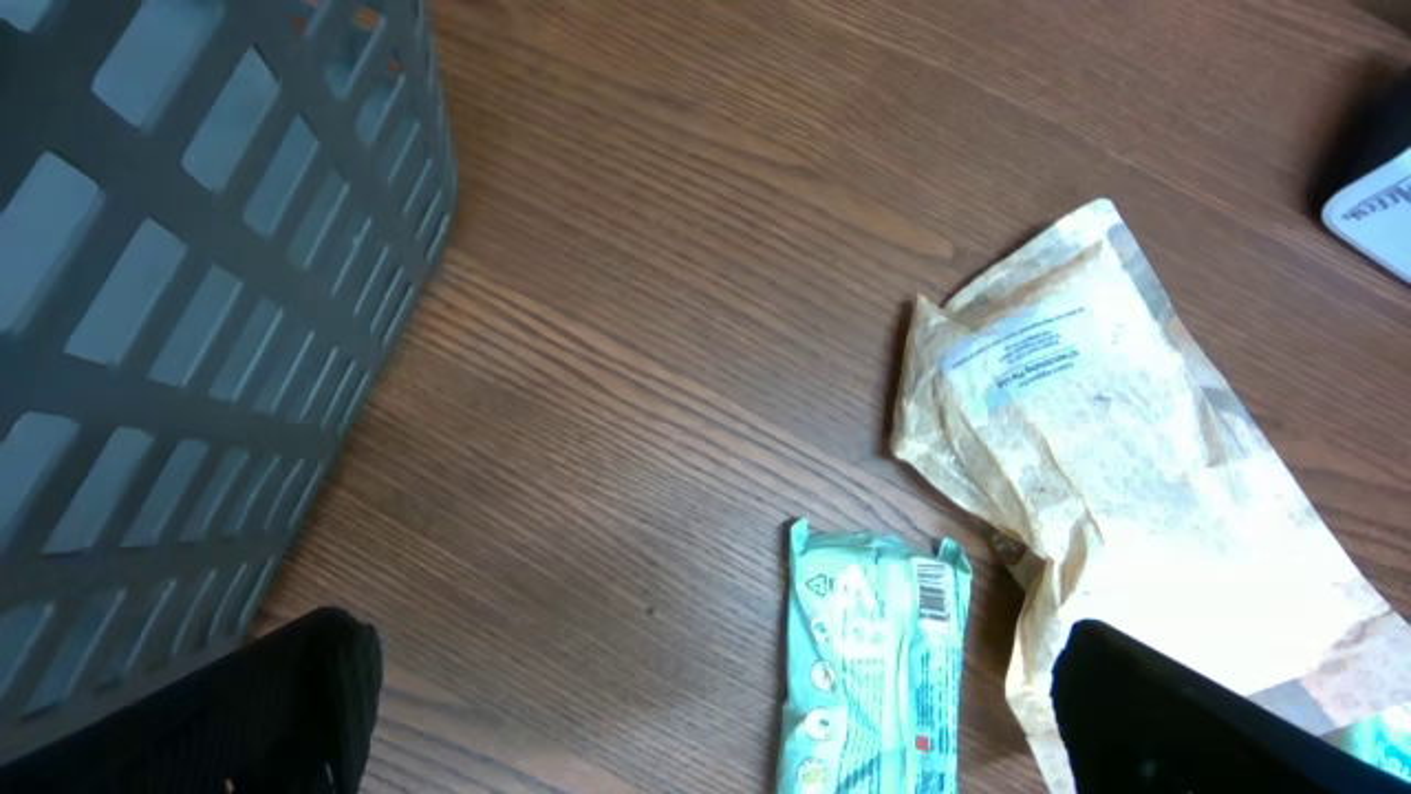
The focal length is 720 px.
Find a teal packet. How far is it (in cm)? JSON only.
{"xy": [878, 596], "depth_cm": 29.4}
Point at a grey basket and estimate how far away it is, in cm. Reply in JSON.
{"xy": [228, 164], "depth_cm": 14.0}
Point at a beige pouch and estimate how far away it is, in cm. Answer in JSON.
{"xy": [1074, 426], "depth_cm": 28.9}
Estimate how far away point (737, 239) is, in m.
0.341
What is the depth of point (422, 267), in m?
0.293
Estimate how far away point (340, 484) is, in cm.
30.2
